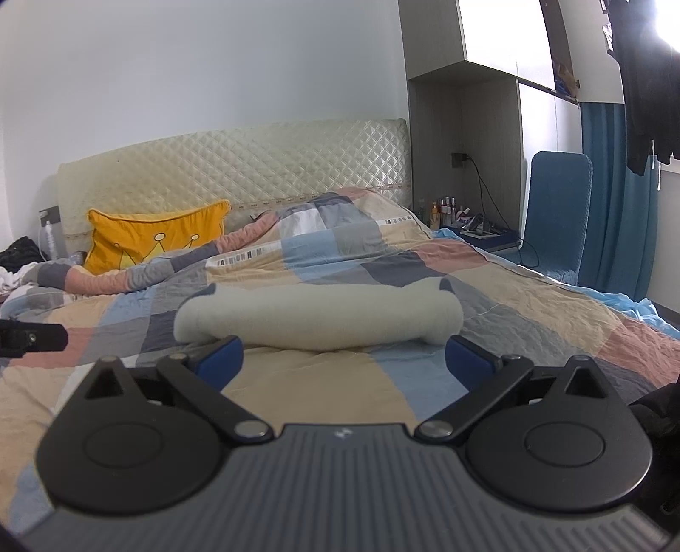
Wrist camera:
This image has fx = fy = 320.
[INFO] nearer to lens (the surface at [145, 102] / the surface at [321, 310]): surface at [321, 310]
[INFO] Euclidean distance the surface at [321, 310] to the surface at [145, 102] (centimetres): 143.9
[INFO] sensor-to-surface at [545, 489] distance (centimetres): 3.4
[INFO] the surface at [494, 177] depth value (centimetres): 148.9
